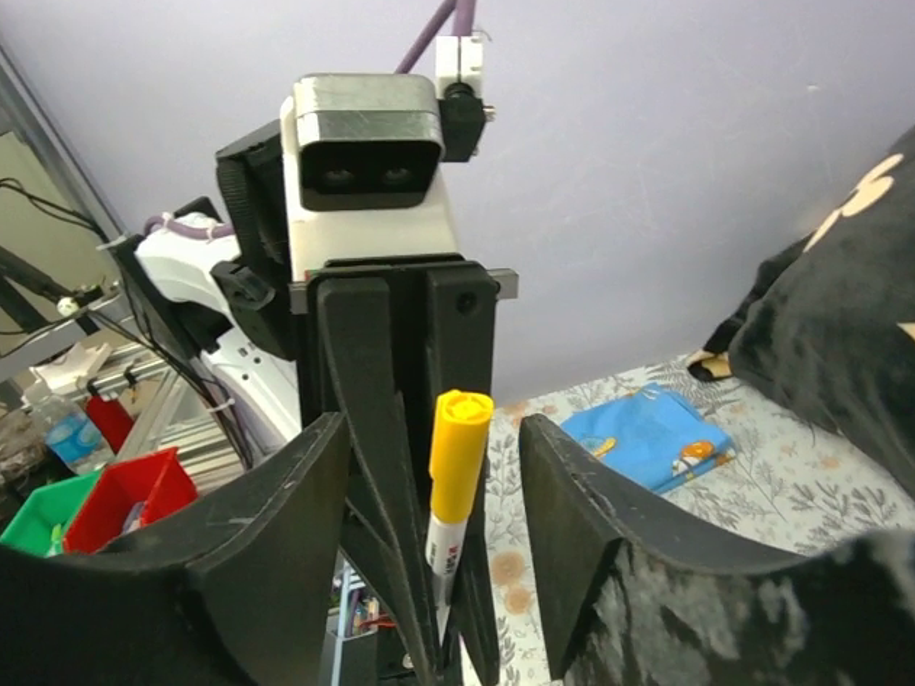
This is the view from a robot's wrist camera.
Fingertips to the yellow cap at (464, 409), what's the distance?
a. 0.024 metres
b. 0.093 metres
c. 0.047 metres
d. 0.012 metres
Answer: d.
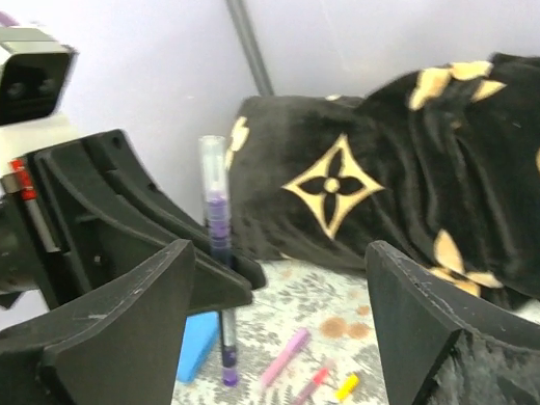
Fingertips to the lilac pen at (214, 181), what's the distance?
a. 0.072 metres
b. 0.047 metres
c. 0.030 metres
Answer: a.
